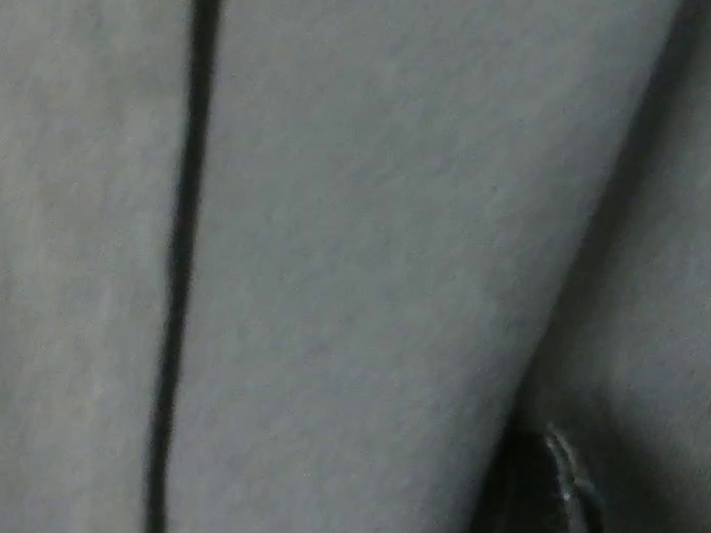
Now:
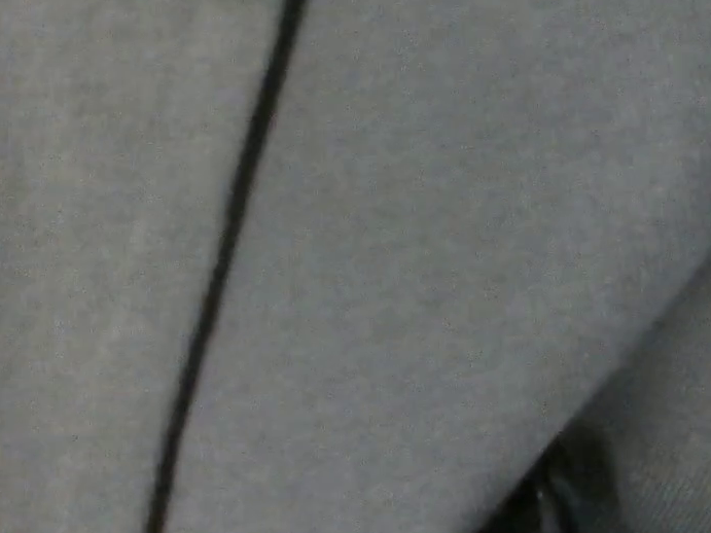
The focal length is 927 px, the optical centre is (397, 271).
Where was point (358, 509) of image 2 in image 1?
[308, 503]
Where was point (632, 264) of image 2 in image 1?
[492, 263]
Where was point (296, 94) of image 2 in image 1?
[207, 170]
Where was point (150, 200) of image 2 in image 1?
[113, 274]
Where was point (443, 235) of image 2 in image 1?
[337, 264]
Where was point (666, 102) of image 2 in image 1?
[491, 124]
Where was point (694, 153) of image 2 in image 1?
[523, 162]
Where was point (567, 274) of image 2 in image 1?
[439, 279]
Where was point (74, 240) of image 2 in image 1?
[63, 316]
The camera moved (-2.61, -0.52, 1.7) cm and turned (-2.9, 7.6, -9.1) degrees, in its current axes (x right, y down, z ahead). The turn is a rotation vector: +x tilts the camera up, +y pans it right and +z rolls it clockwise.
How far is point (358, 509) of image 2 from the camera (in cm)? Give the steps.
In image 1: (308, 503)
Lens distortion: small
Without the rotation = (308, 503) rotated by (2.9, -7.6, 9.1) degrees = (151, 432)
Parallax in x = 151 - 358 = -207 px
Pixels from centre = 151 - 397 = -246 px
Depth = (focal length * move right - pixels from centre * move ahead) / parallax = (927 * (-2.61) - (-246) * 1.7) / (-207) = (-2419.47 - (-418.2)) / (-207) = -2001.27 / (-207) = 9.7 cm
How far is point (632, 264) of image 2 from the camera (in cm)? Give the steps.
In image 1: (492, 263)
Lens distortion: small
Without the rotation = (492, 263) rotated by (2.9, -7.6, 9.1) degrees = (373, 222)
Parallax in x = 373 - 632 = -259 px
Pixels from centre = 373 - 397 = -24 px
Depth = (focal length * move right - pixels from centre * move ahead) / parallax = (927 * (-2.61) - (-24) * 1.7) / (-259) = (-2419.47 - (-40.8)) / (-259) = -2378.67 / (-259) = 9.2 cm
